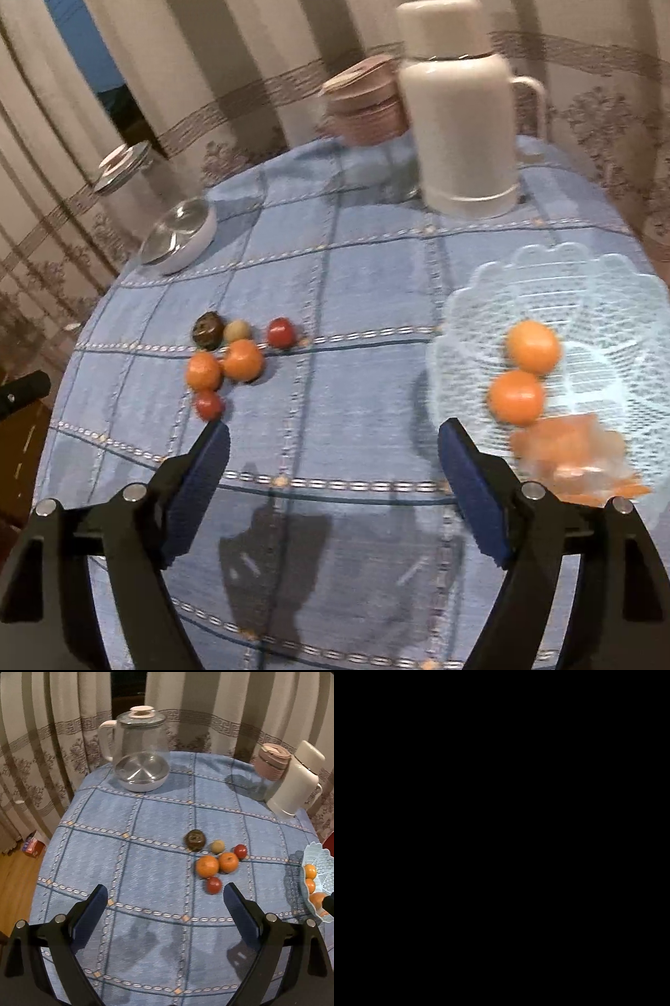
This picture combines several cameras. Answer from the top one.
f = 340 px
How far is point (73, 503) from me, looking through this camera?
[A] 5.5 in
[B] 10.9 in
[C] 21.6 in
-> [B] 10.9 in
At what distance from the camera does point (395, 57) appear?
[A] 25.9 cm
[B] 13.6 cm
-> [A] 25.9 cm
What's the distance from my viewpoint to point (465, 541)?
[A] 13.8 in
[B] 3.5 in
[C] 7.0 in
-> [C] 7.0 in
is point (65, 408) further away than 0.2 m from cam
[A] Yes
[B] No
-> [A] Yes
